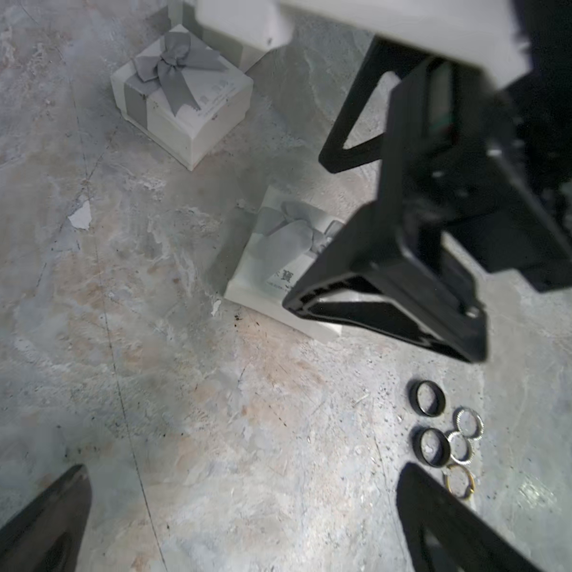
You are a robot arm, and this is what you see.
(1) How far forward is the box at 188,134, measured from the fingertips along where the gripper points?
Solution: Something like 180 mm.
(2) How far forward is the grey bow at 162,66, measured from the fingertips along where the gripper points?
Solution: Something like 210 mm.
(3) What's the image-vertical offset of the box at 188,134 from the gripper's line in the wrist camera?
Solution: It's 79 mm up.
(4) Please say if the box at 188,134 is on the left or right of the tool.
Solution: Going by the photo, left.
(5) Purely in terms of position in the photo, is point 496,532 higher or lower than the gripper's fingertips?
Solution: Point 496,532 is lower in the photo.
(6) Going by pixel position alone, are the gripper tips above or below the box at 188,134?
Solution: In the picture, the gripper tips are below the box at 188,134.
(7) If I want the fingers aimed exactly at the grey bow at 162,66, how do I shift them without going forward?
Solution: 58 mm left and 119 mm up to line up with the grey bow at 162,66.
